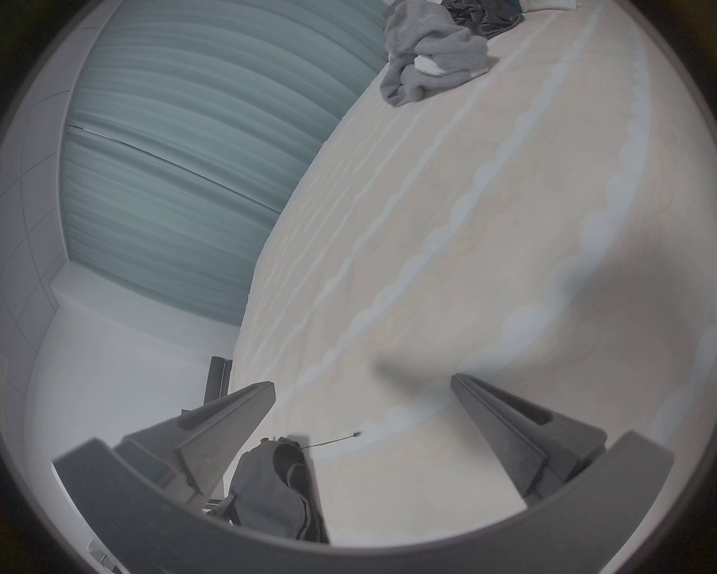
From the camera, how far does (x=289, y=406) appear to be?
204mm

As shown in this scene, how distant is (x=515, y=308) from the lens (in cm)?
7.2

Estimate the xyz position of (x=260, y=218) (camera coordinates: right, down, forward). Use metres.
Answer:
(-0.749, -0.534, 1.340)

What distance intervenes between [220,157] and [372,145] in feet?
4.378

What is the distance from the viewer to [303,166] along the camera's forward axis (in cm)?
116.3

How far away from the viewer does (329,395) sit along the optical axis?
0.154 metres

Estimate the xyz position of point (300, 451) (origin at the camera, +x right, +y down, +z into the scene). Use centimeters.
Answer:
(-5.8, 16.4, 15.3)

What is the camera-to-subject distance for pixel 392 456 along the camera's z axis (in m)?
0.090

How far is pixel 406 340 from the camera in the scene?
0.377 ft

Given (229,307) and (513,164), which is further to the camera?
(229,307)

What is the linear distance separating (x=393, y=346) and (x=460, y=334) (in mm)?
45

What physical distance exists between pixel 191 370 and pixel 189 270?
1267 millimetres

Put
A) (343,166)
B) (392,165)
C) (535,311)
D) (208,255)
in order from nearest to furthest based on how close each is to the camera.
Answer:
1. (535,311)
2. (392,165)
3. (343,166)
4. (208,255)

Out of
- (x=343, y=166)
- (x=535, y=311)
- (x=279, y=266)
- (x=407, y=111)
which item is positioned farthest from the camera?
(x=279, y=266)

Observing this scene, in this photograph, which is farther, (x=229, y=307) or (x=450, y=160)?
(x=229, y=307)

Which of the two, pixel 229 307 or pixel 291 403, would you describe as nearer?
pixel 291 403

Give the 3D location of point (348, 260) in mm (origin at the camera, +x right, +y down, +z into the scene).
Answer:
(-10, -29, 205)

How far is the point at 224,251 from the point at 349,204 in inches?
65.18

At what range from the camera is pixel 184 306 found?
1.720 m

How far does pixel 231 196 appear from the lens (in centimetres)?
117.4

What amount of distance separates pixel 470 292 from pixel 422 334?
3.6cm

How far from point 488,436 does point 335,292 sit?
0.575ft

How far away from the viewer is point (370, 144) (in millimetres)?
286
